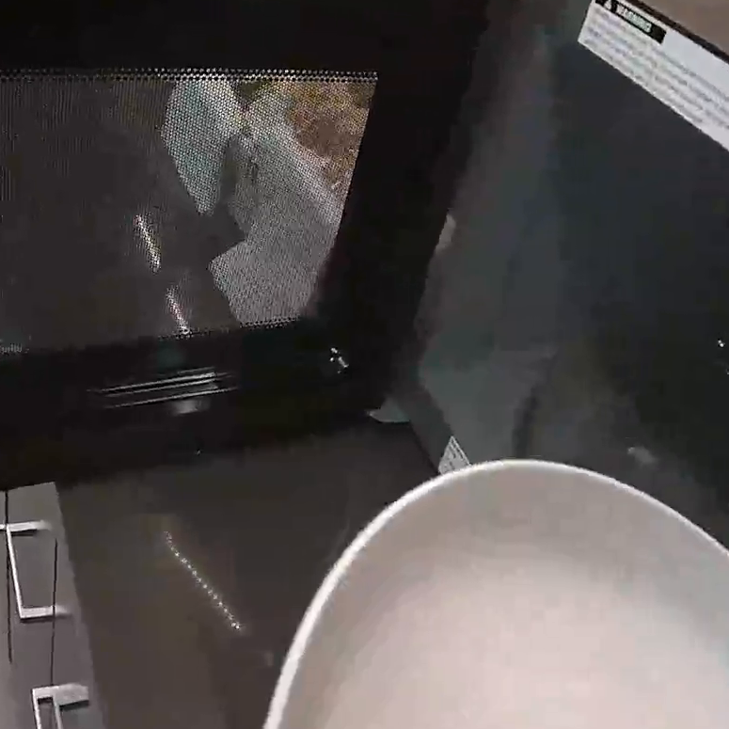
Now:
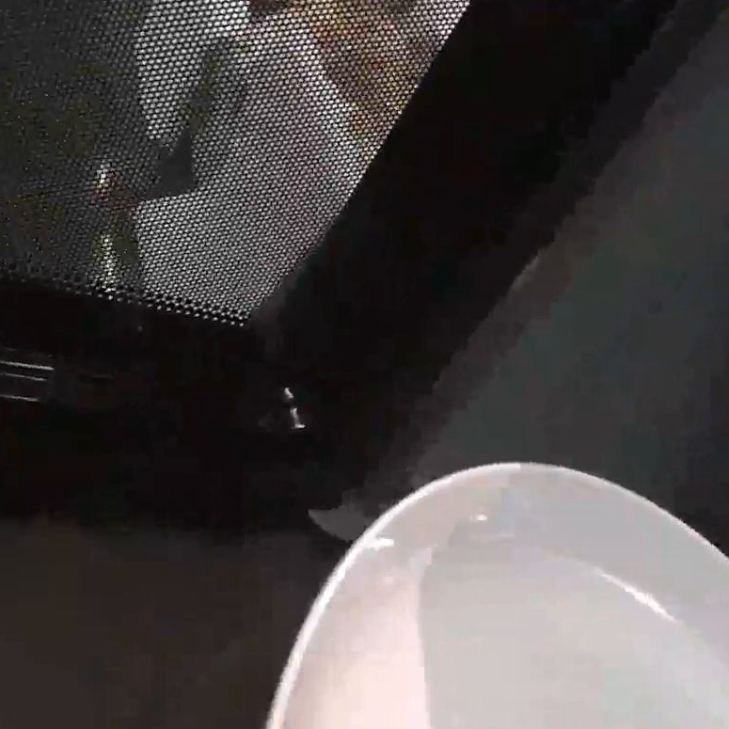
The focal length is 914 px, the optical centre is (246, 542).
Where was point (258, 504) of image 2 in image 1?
[335, 413]
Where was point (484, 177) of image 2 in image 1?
[396, 212]
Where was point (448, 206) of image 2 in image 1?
[383, 232]
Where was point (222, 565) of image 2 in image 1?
[327, 453]
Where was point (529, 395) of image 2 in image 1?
[466, 308]
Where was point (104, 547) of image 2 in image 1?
[262, 460]
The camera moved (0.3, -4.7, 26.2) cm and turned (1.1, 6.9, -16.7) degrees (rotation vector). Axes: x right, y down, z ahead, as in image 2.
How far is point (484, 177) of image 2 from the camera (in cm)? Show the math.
Match in image 1: (396, 212)
Lens distortion: small
Without the rotation = (396, 212) rotated by (-1.1, -6.9, 16.7) degrees = (369, 277)
Shift in x = 369 − 484 = -115 px
Pixels from centre = 369 − 246 = 123 px
Depth = (focal length × move right − pixels from centre × move ahead) / shift = (914 × 0.3 − 123 × 26.2) / (-115) = (274.2 − 3222.6) / (-115) = -2948.4 / (-115) = 25.6 cm
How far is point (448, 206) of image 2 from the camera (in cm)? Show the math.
Match in image 1: (383, 232)
Lens distortion: small
Without the rotation = (383, 232) rotated by (-1.1, -6.9, 16.7) degrees = (352, 291)
Shift in x = 352 − 448 = -96 px
Pixels from centre = 352 − 246 = 106 px
Depth = (focal length × move right − pixels from centre × move ahead) / shift = (914 × 0.3 − 106 × 26.2) / (-96) = (274.2 − 2777.2) / (-96) = -2503 / (-96) = 26.1 cm
